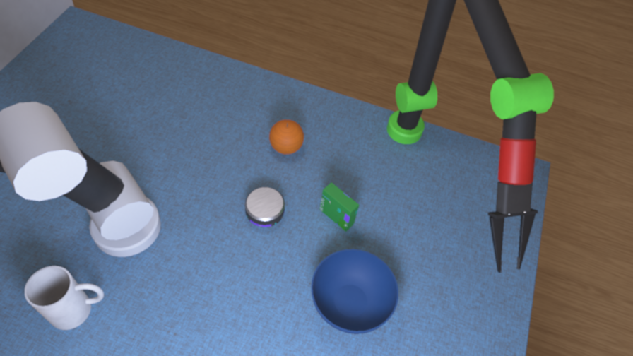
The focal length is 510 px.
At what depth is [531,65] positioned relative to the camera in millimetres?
2369

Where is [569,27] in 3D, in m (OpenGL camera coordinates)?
(1.261, 0.750, -2.550)

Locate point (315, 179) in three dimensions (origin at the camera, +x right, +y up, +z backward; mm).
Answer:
(-2, -2, -1172)

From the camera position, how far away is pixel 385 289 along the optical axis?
1002 mm

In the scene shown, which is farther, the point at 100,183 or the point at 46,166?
the point at 100,183

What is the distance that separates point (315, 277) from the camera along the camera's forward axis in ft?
3.212

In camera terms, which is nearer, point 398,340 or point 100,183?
point 100,183

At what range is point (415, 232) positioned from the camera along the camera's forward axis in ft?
3.650

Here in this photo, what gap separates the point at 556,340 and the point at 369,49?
1.417 metres

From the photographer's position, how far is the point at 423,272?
1.060 meters

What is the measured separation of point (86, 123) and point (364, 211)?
27.09 inches

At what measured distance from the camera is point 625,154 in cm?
210.3

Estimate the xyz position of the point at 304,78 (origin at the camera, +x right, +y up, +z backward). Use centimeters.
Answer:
(-5.0, 42.8, -220.4)

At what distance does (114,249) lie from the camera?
100.0 centimetres

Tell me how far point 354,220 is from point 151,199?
0.441m

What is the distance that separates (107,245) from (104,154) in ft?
0.848

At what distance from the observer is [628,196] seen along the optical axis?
6.504 feet

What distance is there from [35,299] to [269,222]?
1.468 ft

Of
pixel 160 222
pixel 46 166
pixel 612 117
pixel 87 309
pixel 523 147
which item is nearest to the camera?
pixel 46 166

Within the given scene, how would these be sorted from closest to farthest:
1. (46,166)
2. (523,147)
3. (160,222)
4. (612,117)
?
(46,166) < (523,147) < (160,222) < (612,117)

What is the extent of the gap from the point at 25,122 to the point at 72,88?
1.878ft

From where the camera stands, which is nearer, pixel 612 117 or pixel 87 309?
pixel 87 309

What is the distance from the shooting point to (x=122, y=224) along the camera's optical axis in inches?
37.36
